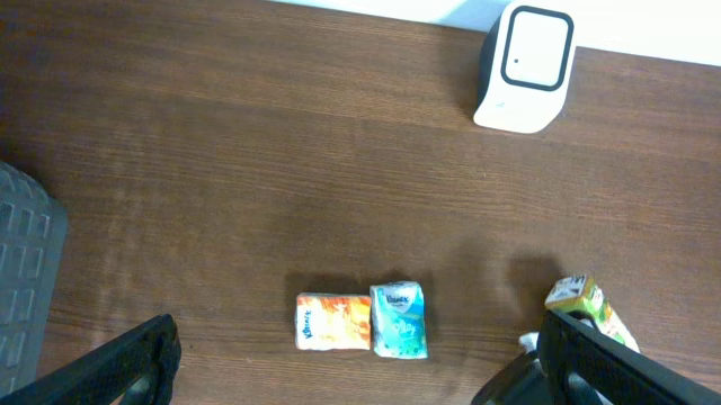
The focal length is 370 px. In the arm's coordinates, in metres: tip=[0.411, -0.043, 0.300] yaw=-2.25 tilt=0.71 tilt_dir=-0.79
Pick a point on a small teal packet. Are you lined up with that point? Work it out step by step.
Small teal packet: pixel (397, 297)
Going straight down, the gripper lands at: (333, 305)
Offset right in the image: about 0.064 m
Offset up in the image: about 0.009 m
Image right, in the arm's axes = (cos(yaw), sin(yaw)) = (cos(-2.25), sin(-2.25)) = (-0.628, -0.778)
Image up, in the arm's axes = (-sin(yaw), cos(yaw)) = (0.778, -0.628)
Move = offset right * image right + offset up * image up = 0.064 * (-0.628, -0.778) + 0.009 * (0.778, -0.628) = (-0.033, -0.055) m
New position = tip + move = (0.411, -0.043) + (-0.033, -0.055) = (0.378, -0.098) m
Distance to move = sqrt((-0.033)^2 + (-0.055)^2) = 0.064 m
Lined up (within 0.02 m)? 0.064 >= 0.02, so no
